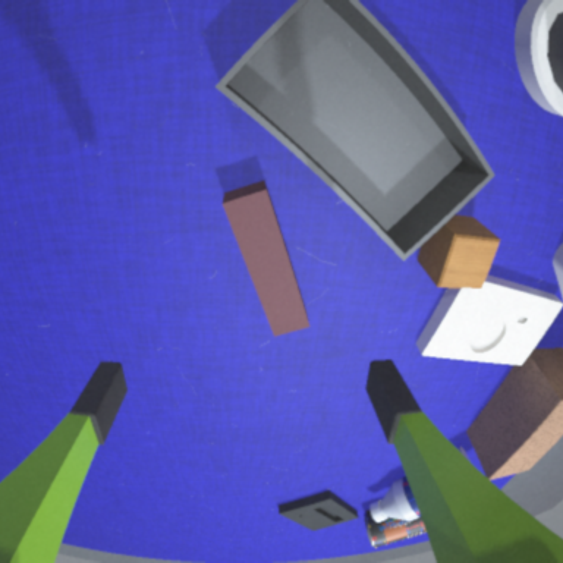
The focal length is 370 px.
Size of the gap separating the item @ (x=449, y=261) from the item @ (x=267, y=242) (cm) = 8.6
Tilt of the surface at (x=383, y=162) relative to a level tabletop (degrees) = 0
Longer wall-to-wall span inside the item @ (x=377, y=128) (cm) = 13.4
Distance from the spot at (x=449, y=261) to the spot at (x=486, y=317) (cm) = 9.8
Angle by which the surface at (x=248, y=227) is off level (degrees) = 0
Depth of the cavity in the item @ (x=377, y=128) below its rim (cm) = 3.2
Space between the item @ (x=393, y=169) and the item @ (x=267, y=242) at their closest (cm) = 2.6
